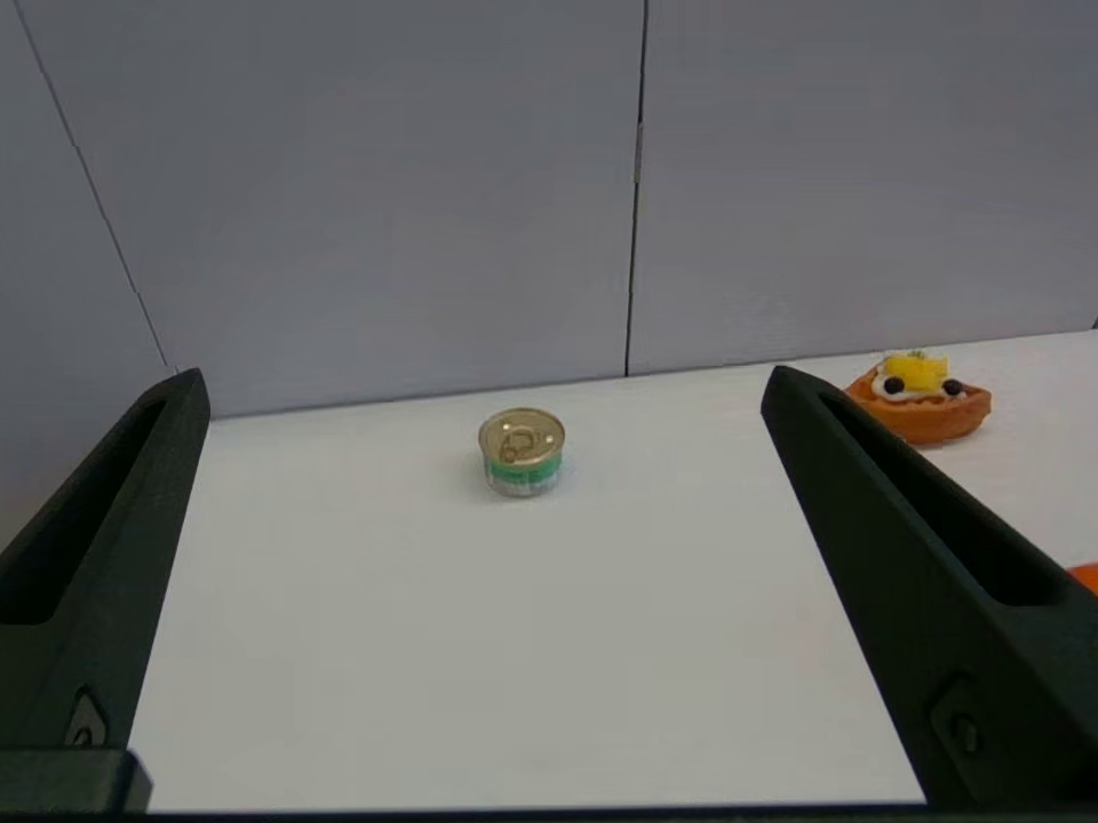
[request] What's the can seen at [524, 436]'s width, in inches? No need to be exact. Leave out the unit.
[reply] 2
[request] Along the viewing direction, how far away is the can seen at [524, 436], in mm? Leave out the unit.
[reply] 563
